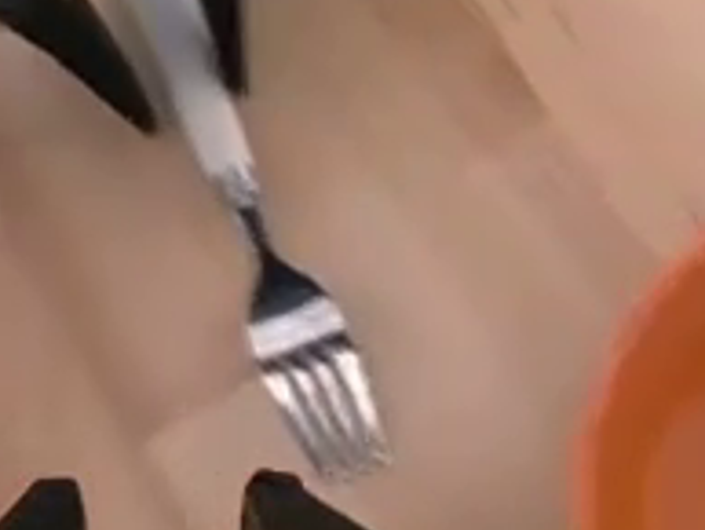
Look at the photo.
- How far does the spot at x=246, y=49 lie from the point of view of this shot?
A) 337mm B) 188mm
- A
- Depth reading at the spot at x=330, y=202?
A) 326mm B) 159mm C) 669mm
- A
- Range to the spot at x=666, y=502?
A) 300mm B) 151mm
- A
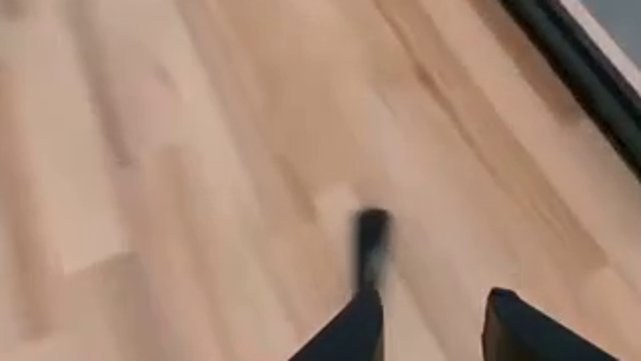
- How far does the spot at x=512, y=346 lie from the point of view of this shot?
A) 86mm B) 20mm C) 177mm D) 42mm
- A
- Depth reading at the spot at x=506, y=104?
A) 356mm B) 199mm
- A
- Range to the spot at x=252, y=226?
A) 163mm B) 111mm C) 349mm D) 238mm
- C
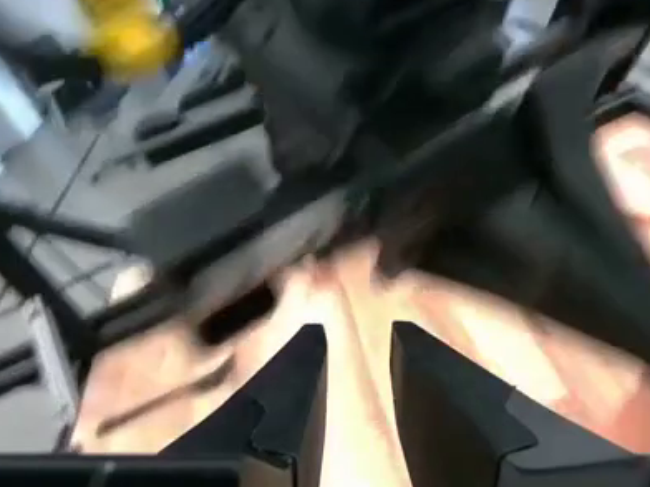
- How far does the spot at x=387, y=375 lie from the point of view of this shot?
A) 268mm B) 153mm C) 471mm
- C
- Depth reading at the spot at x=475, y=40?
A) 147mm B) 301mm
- A
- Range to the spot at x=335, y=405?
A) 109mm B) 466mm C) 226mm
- B
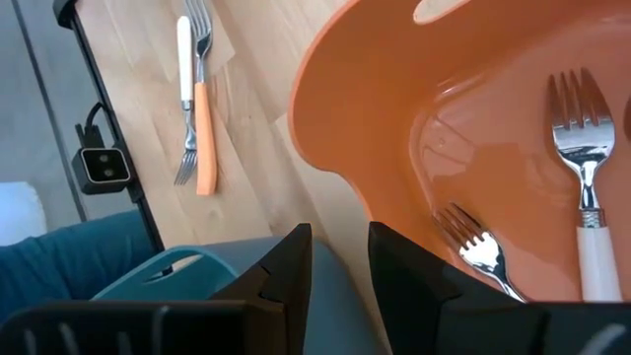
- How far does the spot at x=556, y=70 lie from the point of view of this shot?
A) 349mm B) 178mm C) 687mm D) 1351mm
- B
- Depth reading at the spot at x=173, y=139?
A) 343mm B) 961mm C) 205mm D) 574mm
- A
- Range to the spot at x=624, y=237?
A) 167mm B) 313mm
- A
